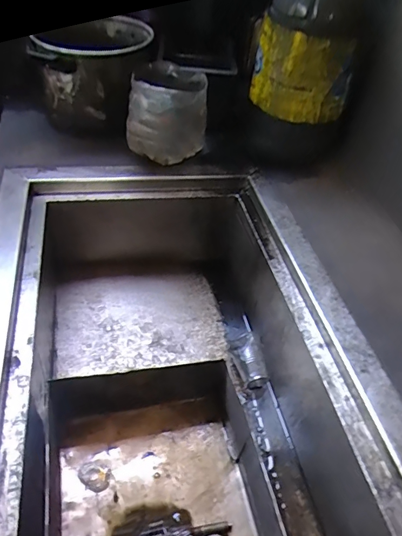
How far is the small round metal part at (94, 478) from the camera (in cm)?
63.3
